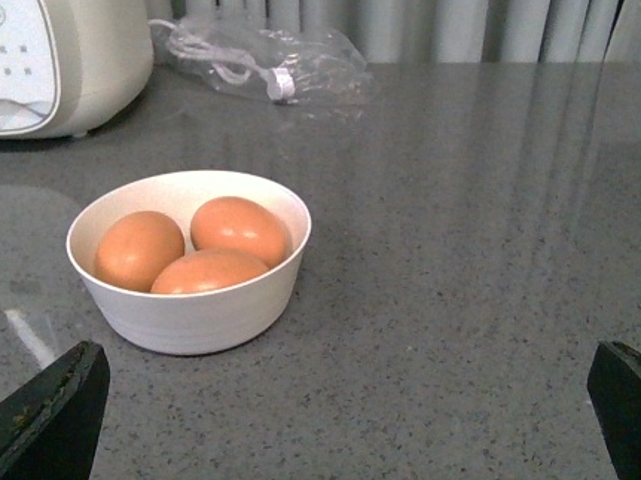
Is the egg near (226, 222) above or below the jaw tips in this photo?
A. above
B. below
A. above
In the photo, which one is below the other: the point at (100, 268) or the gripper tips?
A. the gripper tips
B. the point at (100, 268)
A. the gripper tips
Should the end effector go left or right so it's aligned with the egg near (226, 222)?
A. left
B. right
A. left
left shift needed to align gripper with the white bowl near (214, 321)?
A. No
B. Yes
B. Yes
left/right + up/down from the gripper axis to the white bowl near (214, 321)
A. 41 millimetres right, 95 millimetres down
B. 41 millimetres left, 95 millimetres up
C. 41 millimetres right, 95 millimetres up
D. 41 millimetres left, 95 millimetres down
D. 41 millimetres left, 95 millimetres down
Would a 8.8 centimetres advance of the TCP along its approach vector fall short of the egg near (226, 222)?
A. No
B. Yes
B. Yes
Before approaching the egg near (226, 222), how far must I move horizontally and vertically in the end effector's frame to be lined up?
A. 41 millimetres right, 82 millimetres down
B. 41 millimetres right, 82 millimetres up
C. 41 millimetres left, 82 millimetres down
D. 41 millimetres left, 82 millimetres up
C. 41 millimetres left, 82 millimetres down
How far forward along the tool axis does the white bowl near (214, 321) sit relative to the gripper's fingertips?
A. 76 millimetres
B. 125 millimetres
B. 125 millimetres
